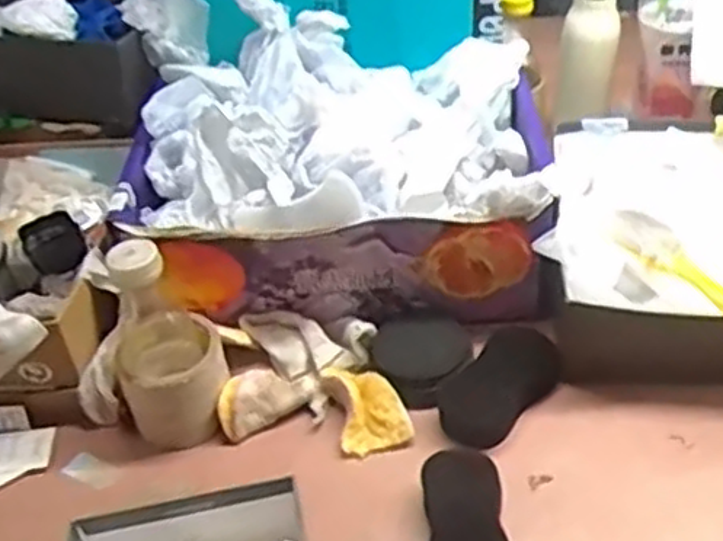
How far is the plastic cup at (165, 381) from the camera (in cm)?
78.1
